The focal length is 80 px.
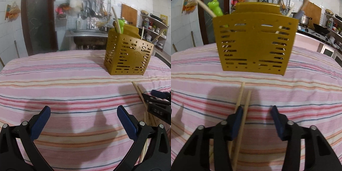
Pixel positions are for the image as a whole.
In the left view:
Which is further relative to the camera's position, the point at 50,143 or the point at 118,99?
the point at 118,99

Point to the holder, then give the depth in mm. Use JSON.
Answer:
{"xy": [128, 57], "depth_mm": 206}

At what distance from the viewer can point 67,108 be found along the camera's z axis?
0.509 ft

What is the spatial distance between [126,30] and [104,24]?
1.296 meters

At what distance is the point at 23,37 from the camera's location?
38.81 inches

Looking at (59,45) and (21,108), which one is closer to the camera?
(21,108)

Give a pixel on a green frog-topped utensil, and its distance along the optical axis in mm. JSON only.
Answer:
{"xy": [121, 25], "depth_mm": 140}

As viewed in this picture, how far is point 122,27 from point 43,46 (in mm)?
1553

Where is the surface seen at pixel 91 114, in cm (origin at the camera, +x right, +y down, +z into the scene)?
(1.1, 5.6, 14.9)

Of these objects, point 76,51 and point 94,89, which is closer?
point 94,89

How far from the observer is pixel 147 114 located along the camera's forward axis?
141mm

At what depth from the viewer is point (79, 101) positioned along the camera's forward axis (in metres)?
0.169

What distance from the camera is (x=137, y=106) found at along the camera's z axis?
16.1 cm

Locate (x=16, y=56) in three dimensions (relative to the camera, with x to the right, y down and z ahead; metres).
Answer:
(-1.377, -0.570, 1.118)

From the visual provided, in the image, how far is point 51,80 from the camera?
0.681 ft

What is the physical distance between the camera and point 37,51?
51.54 inches

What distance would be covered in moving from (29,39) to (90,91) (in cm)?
164.0

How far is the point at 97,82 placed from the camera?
0.212 meters

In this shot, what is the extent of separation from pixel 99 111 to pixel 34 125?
121mm

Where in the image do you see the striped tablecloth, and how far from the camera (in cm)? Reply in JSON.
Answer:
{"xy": [59, 84], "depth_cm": 20.0}
